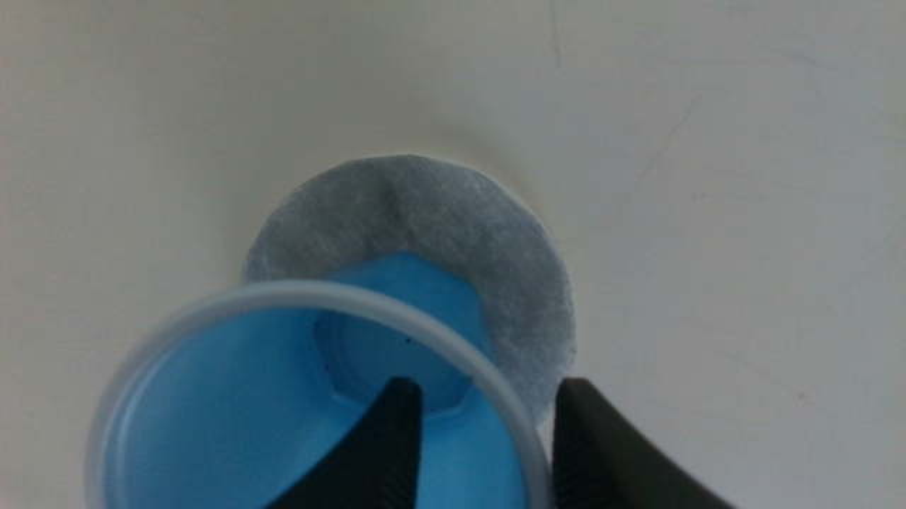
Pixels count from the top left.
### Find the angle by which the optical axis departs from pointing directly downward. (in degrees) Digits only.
13

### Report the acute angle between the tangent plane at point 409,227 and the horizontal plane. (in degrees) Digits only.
2

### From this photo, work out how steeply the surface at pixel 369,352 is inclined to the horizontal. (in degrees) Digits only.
5

